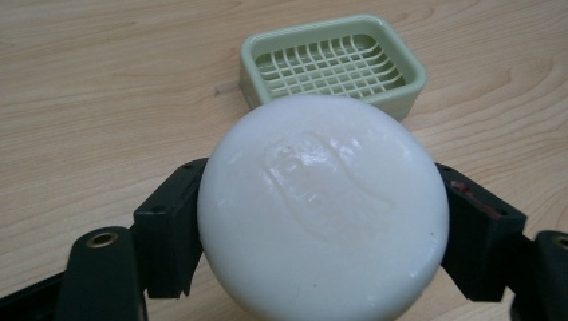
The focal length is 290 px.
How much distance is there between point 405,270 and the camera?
0.063 m

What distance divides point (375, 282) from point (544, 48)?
344 millimetres

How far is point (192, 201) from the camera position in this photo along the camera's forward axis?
75 millimetres

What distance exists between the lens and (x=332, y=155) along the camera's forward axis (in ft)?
0.236

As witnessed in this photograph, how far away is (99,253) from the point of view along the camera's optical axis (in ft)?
0.198

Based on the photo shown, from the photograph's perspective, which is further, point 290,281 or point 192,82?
point 192,82

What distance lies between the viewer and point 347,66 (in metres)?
0.226

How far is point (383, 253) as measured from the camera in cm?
6.4

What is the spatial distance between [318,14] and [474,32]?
15.6 cm

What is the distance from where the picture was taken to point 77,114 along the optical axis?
8.05 inches

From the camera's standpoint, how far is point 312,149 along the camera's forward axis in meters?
0.073

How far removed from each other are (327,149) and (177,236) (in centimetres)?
4.2

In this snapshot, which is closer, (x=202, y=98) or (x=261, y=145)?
(x=261, y=145)

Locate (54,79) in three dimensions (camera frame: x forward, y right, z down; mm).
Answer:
(217, -173, -61)

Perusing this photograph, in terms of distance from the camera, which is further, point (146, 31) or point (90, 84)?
point (146, 31)

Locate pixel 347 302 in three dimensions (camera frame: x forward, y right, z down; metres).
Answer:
(0.061, 0.013, 0.030)

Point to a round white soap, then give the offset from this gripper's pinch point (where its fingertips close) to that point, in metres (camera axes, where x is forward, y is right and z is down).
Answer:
[322, 206], offset (-0.046, -0.001, 0.003)

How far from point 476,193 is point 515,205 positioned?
0.538ft
